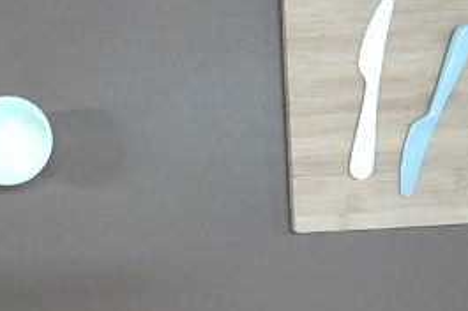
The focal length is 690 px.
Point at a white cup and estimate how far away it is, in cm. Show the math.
Location: (7, 135)
Endpoints: (7, 96), (7, 184)
Apparent span = 184 - 96 = 88 px
Real span ≈ 7.7 cm
Depth = focal length · real span / apparent span = 690 · 7.7 / 88 = 60.4 cm
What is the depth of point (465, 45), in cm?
64.6
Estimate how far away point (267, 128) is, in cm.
67.0
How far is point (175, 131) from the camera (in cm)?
67.1
